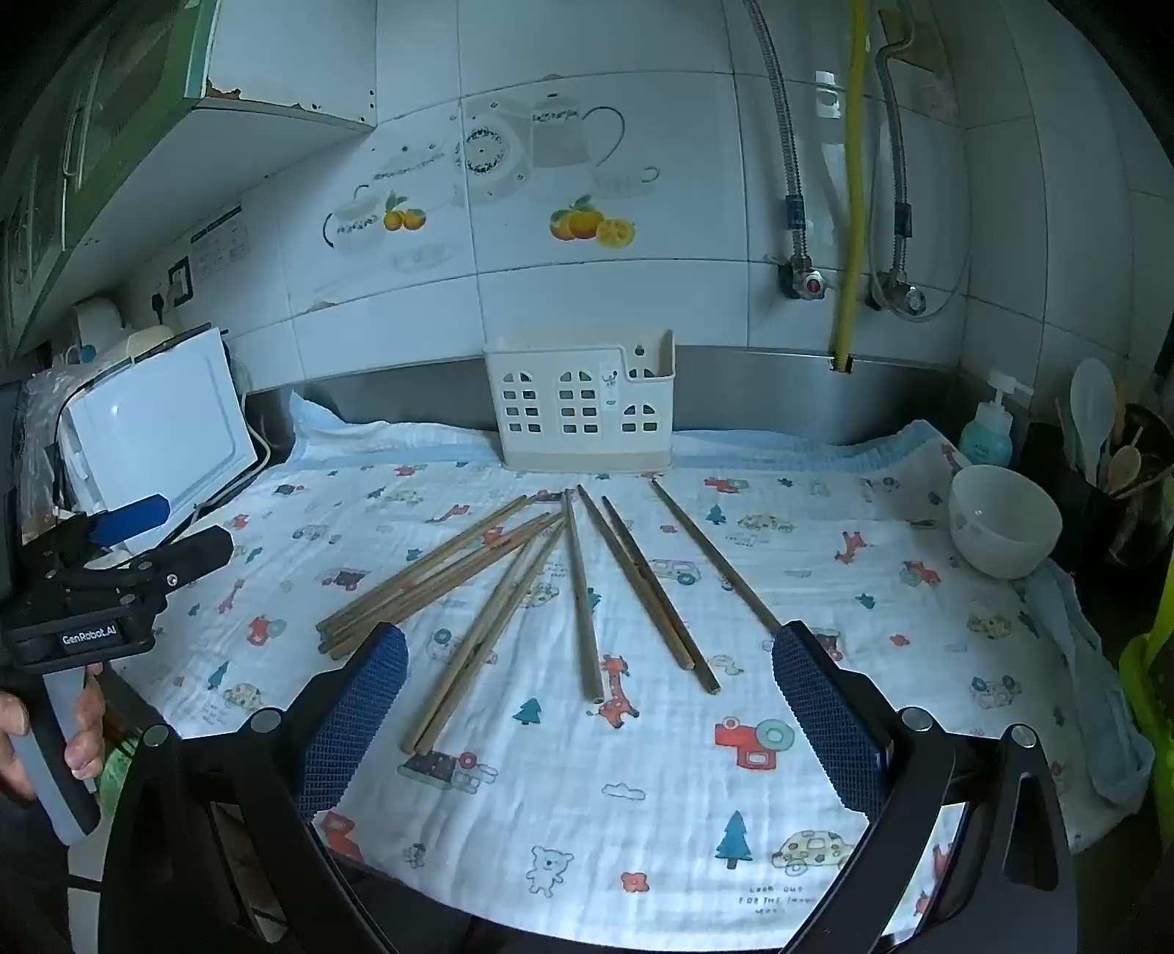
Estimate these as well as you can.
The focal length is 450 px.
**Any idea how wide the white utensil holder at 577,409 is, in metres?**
I'd estimate 0.187 m.

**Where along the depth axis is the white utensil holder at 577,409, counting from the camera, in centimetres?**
45.5 cm, roughly.

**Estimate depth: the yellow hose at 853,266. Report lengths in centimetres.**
About 41.0 cm.

